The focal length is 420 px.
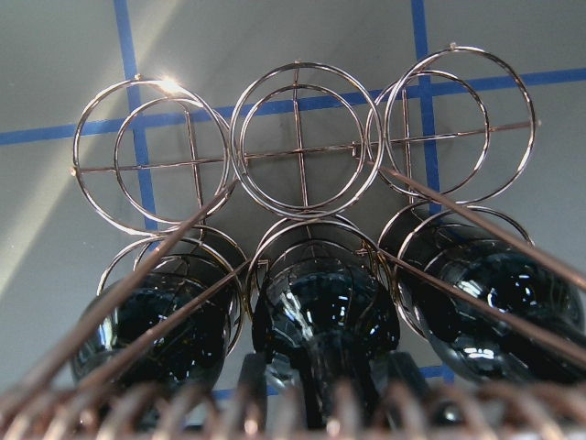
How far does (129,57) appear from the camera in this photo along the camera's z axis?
0.34 metres

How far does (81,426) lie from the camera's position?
0.440 feet

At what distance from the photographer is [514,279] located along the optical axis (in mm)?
186

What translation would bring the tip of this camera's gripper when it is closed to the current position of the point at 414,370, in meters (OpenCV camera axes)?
(0.027, -0.010, -0.020)

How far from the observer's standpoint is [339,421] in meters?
0.12

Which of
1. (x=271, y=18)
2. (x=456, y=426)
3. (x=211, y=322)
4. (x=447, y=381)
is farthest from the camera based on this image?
(x=447, y=381)

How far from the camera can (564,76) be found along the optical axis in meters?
0.34

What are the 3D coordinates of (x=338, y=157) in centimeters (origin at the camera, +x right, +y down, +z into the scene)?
(3.3, -4.9, 34.7)

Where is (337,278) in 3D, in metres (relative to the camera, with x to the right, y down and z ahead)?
(0.018, 0.028, 0.198)

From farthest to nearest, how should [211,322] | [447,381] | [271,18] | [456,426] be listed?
[447,381]
[271,18]
[211,322]
[456,426]

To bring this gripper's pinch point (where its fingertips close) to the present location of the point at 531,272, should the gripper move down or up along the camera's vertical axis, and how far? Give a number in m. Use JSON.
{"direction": "up", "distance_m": 0.036}

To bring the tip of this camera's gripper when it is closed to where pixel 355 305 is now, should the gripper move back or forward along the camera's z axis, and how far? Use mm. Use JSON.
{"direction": "forward", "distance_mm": 28}

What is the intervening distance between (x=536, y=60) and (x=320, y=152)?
18.9 centimetres

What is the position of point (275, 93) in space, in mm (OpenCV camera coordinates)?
(-19, -99, 339)

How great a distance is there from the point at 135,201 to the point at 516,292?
286 mm

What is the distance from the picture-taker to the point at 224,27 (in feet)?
1.10

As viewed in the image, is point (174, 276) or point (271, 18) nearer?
point (174, 276)

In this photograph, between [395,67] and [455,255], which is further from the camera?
[395,67]

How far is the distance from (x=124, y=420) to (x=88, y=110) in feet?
0.90

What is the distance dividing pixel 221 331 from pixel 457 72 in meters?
0.27

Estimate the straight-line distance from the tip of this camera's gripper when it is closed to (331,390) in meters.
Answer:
0.03

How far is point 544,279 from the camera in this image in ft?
0.61

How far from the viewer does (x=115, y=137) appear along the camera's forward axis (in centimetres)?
34.3

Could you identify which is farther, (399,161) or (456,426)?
(399,161)

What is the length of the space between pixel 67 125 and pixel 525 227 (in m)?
0.39

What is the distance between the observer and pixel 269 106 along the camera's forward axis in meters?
0.34

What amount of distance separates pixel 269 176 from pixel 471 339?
0.678 ft
